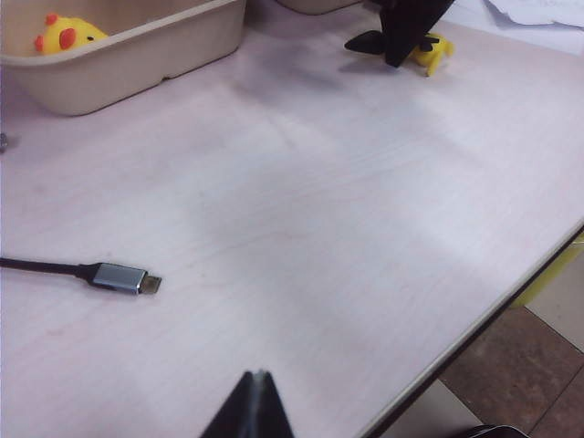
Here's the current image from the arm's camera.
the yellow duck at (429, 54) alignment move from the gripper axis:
3.9in right and 1.5in up
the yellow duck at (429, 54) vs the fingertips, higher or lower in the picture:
higher
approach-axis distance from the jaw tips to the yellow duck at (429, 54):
10.1in
